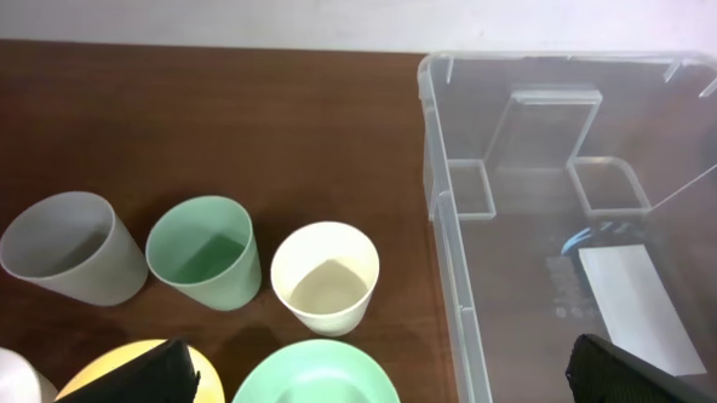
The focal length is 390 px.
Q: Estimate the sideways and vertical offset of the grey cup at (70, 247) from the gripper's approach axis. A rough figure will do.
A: 11 inches to the left / 4 inches down
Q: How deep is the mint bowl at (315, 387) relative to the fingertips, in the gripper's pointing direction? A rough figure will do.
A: 6 inches
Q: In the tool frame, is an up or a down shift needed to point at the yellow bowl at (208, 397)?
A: down
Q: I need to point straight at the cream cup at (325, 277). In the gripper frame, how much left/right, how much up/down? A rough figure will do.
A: 2 inches to the left / 5 inches down
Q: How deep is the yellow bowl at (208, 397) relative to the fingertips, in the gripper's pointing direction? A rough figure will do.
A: 5 inches
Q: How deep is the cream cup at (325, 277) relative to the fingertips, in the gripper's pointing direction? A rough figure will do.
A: 9 inches
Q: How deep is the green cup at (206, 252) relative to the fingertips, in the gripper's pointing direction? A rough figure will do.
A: 9 inches
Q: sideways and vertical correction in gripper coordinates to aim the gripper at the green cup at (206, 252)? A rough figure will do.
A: 6 inches to the left / 4 inches down
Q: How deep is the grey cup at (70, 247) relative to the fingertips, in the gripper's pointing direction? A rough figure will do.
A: 9 inches
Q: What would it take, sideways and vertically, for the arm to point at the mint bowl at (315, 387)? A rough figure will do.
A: 2 inches to the left / 7 inches down
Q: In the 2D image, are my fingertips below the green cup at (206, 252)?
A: yes
